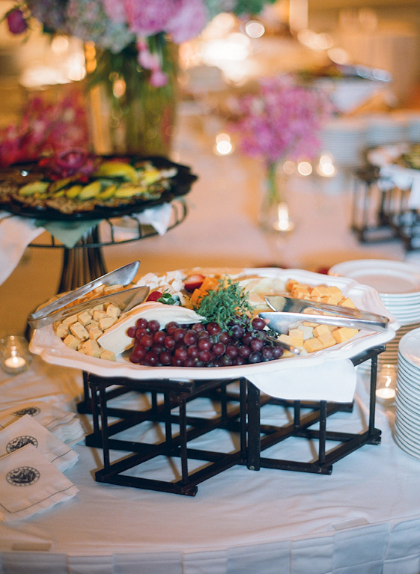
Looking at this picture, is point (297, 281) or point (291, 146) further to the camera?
point (291, 146)

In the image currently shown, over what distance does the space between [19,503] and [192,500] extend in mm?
336

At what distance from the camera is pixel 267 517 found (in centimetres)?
108

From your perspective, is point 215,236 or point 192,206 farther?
point 215,236

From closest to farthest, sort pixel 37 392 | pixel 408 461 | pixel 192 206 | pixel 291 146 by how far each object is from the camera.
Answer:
pixel 408 461, pixel 37 392, pixel 192 206, pixel 291 146

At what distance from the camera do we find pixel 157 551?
101 centimetres

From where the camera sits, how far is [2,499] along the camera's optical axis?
1106mm

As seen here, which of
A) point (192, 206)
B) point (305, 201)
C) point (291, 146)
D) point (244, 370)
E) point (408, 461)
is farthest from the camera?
point (305, 201)

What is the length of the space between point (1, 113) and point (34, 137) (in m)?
2.08

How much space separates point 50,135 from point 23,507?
156 centimetres

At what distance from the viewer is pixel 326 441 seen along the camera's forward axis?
129 centimetres

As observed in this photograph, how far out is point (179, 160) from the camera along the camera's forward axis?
146 inches

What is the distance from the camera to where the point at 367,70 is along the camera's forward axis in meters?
4.04

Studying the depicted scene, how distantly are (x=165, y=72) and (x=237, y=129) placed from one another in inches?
15.0

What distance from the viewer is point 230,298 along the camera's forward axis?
113cm

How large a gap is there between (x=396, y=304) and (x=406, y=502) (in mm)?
528

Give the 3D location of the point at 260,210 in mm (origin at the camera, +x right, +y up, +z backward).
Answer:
(259, 388, -2860)

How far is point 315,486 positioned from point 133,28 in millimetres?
1399

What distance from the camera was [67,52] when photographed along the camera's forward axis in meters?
5.54

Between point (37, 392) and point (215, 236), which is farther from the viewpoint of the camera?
point (215, 236)

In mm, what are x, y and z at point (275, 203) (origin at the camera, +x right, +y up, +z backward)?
(310, 394, -2648)

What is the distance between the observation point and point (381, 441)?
1.29m

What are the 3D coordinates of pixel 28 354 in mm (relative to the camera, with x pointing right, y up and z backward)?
(-525, -195, -1642)
